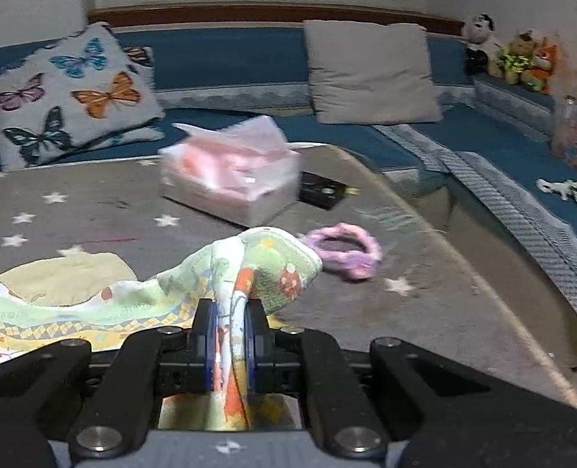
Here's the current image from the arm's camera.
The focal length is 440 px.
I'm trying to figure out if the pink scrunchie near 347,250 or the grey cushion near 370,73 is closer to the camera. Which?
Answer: Going with the pink scrunchie.
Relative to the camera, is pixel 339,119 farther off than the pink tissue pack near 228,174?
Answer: yes
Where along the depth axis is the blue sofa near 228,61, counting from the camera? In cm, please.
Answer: Somewhere near 172.4 cm.
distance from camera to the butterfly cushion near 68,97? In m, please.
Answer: It's roughly 1.309 m from the lens.
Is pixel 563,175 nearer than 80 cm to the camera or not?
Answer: no
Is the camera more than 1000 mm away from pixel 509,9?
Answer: yes
